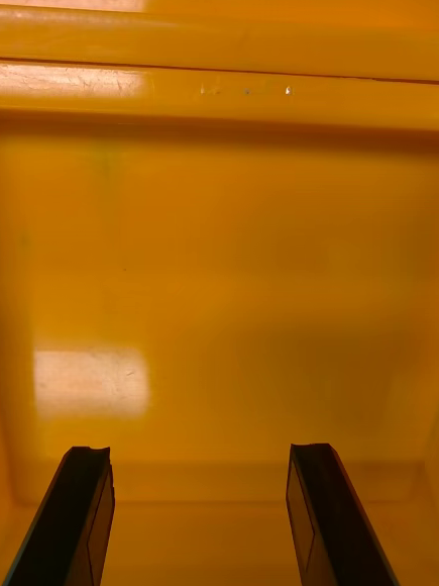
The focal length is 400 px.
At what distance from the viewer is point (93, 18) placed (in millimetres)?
120

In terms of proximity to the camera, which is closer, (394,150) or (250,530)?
(394,150)

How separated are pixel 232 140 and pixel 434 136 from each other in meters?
0.092

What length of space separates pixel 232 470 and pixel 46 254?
0.198 meters

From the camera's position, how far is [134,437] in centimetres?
27.6

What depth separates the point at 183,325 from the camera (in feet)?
0.792

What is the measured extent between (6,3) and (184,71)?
109mm

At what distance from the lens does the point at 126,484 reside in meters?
0.293

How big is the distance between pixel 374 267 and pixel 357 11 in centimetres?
13.1

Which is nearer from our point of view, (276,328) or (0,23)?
(0,23)

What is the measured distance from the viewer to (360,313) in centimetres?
24.6

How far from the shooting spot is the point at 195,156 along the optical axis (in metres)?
0.202

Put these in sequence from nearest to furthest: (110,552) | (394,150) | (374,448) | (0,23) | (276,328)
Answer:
1. (0,23)
2. (394,150)
3. (276,328)
4. (110,552)
5. (374,448)

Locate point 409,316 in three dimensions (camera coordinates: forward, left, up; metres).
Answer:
(0.249, -0.117, -0.014)

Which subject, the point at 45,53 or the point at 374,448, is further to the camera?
the point at 374,448

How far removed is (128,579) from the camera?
0.259 meters

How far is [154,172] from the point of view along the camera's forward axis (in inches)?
8.02

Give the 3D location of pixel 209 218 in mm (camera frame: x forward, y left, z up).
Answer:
(216, 6, 41)

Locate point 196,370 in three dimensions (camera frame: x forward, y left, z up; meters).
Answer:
(0.255, 0.015, -0.049)

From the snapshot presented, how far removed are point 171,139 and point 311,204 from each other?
0.082 metres

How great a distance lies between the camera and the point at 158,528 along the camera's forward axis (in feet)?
0.945

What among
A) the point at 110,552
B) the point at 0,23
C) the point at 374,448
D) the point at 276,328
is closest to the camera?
the point at 0,23

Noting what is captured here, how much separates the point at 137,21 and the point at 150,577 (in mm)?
304
